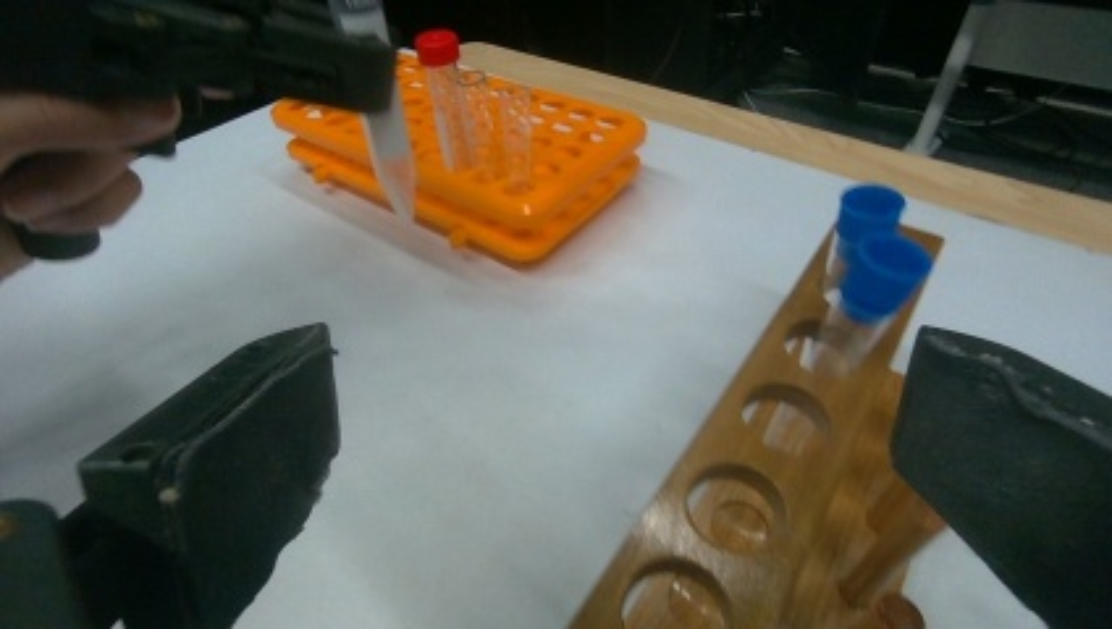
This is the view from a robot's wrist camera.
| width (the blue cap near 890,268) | 0.014 metres |
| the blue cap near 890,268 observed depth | 0.136 metres |
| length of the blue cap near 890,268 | 0.023 metres |
